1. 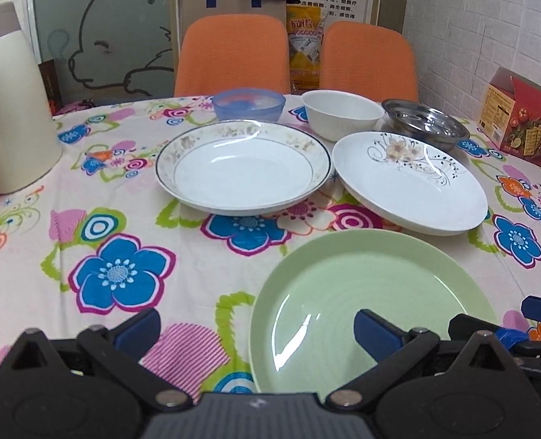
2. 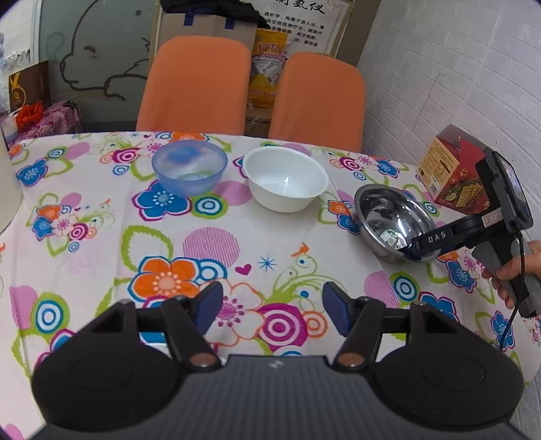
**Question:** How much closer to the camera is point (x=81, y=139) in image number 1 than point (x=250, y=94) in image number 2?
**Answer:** 65.7 cm

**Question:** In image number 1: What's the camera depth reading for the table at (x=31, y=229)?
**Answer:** 23.7 cm

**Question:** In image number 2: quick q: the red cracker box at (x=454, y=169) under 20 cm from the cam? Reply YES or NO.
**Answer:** NO

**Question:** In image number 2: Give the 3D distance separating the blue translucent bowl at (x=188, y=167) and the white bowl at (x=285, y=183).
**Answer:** 14.7 cm

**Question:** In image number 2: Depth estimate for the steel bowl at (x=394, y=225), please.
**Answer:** 35.9 cm

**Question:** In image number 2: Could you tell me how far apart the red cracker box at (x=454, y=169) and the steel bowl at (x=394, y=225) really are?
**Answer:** 21.4 cm

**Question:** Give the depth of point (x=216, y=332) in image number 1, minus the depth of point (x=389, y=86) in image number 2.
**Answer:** -73.1 cm

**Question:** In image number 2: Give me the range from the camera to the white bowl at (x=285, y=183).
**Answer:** 37.2 cm

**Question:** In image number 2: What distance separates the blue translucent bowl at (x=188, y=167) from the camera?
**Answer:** 34.7 cm

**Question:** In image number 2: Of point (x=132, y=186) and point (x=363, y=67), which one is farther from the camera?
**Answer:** Point (x=363, y=67)

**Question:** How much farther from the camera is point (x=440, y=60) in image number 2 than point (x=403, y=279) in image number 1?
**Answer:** 39.5 cm

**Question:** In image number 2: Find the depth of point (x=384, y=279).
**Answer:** 29.1 cm

